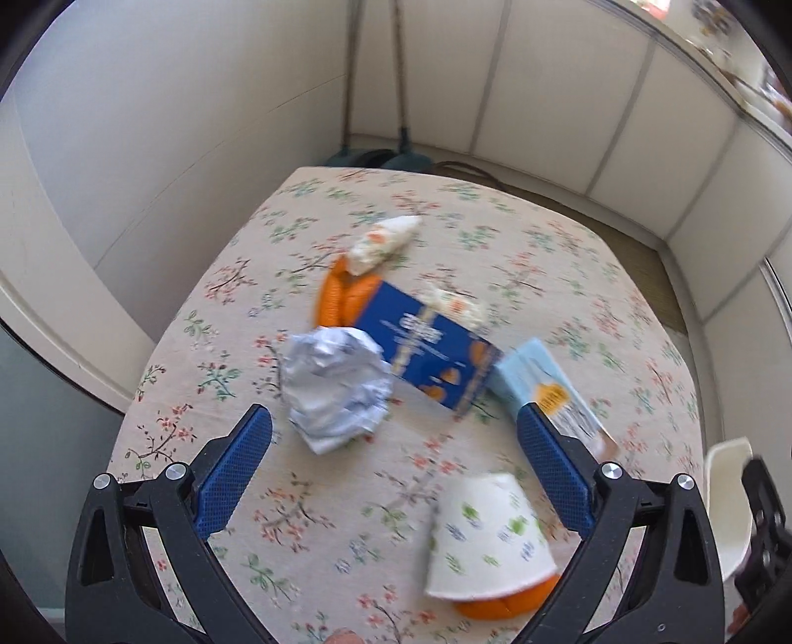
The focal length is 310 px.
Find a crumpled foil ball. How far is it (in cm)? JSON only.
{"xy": [334, 386], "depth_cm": 16.7}
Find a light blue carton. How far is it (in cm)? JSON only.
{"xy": [548, 391], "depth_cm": 20.1}
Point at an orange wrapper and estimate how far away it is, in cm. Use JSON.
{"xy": [337, 295], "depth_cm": 24.3}
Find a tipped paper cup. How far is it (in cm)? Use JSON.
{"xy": [487, 539], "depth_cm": 14.0}
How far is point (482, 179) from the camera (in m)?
0.866
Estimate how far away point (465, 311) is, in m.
0.236
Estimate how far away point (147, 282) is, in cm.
30.9
